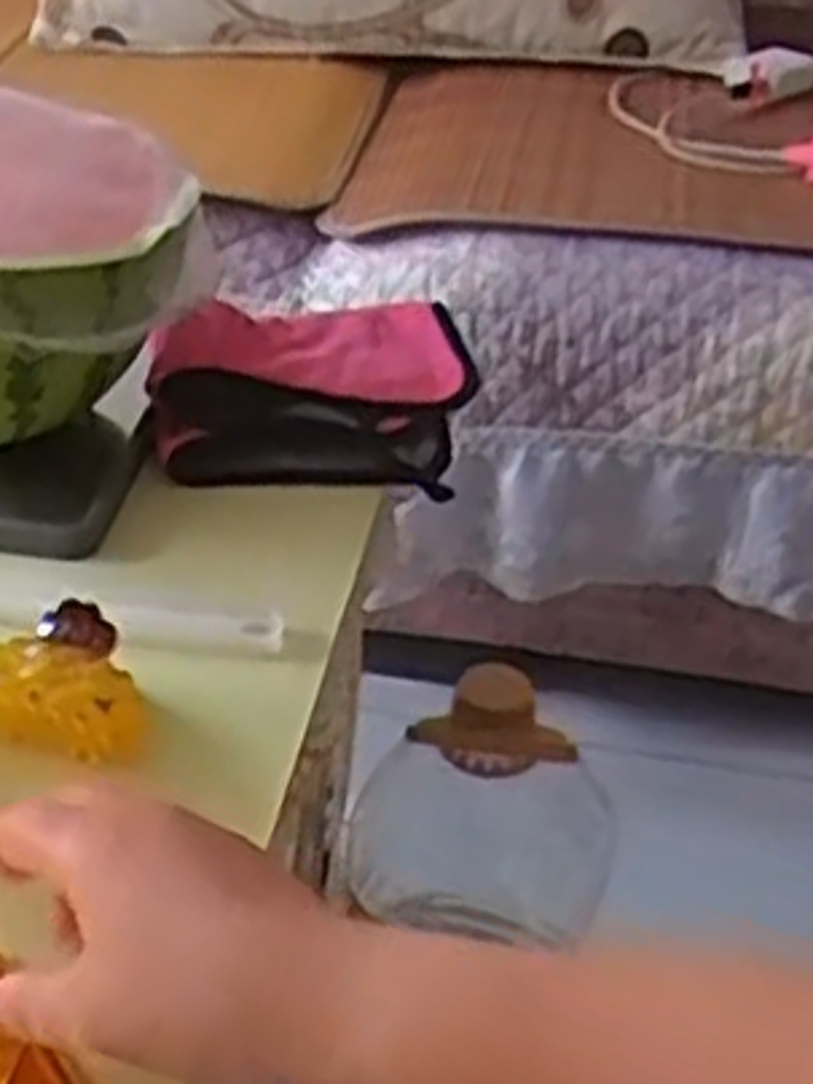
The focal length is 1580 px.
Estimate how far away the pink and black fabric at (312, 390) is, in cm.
80.8
